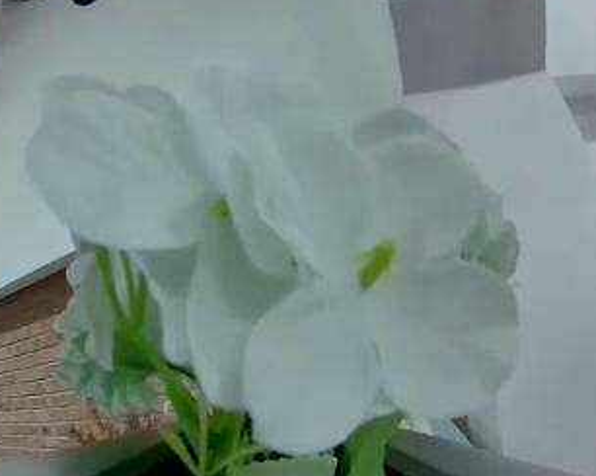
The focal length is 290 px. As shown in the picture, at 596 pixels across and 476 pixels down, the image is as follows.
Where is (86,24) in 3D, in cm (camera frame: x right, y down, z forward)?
(-80.6, -87.1, 88.2)

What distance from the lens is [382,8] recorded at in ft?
1.697

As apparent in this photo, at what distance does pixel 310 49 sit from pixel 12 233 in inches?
44.69

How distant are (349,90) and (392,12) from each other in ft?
0.709

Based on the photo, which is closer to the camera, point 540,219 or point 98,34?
point 540,219

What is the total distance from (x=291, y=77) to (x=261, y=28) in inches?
8.07

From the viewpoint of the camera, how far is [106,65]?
0.820 meters

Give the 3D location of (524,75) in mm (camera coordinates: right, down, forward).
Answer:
(546, -402, 586)

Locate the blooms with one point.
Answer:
[300,270]

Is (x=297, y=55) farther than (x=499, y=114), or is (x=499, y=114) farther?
(x=297, y=55)

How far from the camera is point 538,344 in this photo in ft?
1.607

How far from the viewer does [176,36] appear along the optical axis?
79.4cm

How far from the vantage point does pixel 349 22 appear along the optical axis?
69.8cm

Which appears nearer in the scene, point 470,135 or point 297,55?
point 470,135

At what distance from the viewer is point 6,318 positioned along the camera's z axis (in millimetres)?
894

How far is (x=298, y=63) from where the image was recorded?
72.2 cm

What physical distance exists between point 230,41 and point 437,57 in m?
0.548

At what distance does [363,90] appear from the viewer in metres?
0.689
